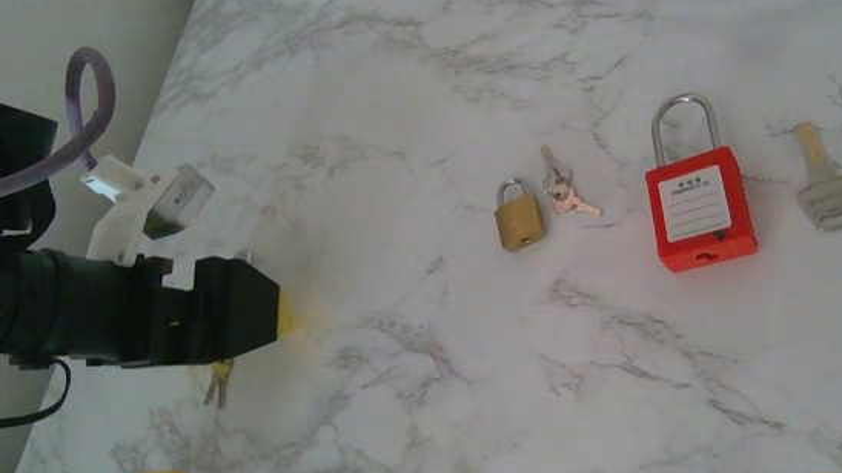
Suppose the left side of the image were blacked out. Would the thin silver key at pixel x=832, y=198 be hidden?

no

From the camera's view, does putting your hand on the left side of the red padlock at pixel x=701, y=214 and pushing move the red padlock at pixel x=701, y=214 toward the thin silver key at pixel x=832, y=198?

yes

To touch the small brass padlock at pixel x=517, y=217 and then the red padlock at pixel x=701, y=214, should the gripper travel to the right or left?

right

